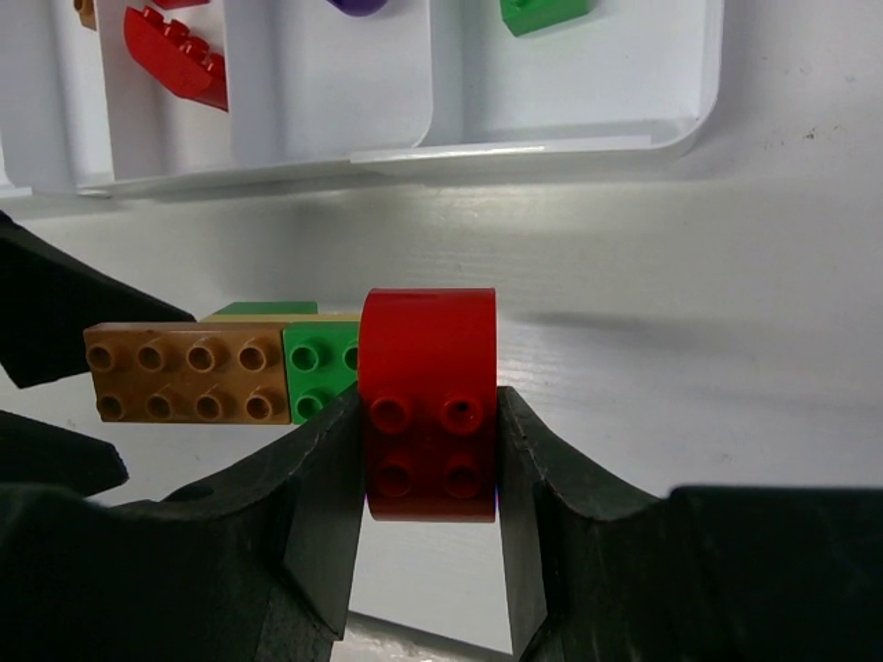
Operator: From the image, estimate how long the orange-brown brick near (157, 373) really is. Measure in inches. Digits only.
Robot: 2.4
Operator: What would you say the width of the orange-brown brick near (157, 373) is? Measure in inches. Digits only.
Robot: 1.2
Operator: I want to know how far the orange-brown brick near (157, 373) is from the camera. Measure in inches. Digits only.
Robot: 6.5
